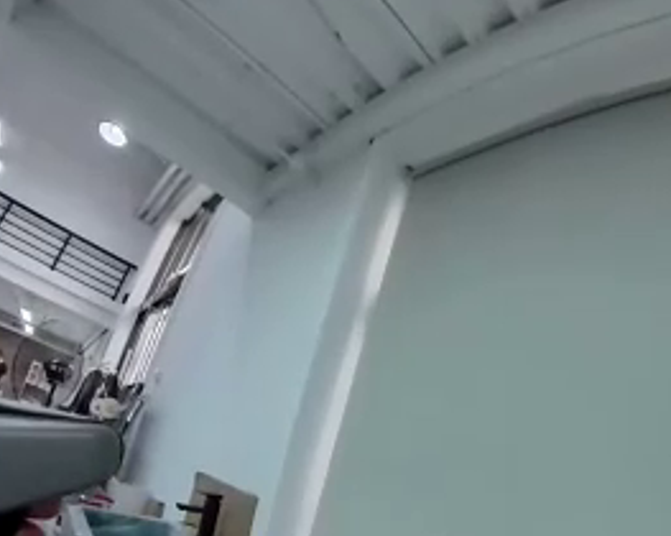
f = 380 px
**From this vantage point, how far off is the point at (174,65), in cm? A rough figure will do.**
Roughly 218 centimetres.

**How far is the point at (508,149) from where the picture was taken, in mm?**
1500 millimetres.

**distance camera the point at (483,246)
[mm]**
1290 millimetres or so.

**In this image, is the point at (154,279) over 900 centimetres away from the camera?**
No.

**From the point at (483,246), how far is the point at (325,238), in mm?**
Around 727 millimetres, point to point.

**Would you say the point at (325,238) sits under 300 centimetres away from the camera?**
Yes.

